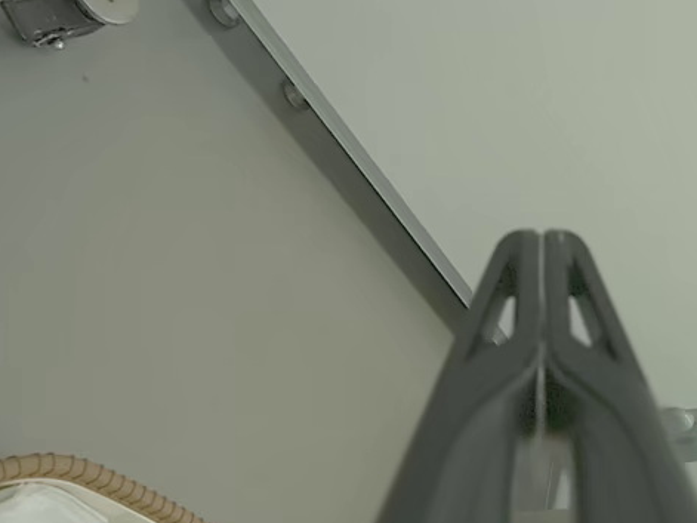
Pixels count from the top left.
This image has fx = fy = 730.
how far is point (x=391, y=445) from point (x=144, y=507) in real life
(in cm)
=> 39.9cm
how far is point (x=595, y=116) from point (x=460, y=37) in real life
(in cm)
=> 13.8cm
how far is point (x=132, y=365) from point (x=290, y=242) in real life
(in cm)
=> 20.9cm
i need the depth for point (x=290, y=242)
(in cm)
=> 74.1cm
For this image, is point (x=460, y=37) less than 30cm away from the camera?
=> no
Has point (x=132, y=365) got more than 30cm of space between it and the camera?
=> yes
